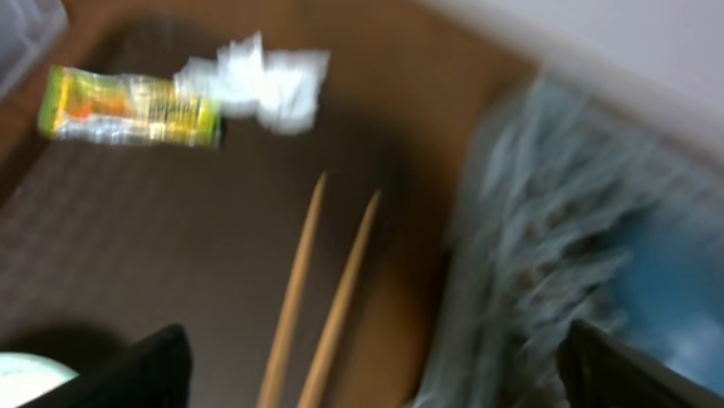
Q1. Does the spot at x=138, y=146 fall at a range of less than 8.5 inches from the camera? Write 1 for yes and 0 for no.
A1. 0

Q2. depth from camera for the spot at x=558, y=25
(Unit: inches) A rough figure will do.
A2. The depth is 20 inches.

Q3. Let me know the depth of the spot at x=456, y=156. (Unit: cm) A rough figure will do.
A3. 44 centimetres, roughly.

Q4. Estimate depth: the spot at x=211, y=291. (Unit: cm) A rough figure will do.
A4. Roughly 32 centimetres.

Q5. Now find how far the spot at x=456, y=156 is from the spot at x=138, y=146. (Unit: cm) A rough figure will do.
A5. About 30 centimetres apart.

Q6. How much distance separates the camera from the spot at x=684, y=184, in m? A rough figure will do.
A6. Approximately 0.43 metres.

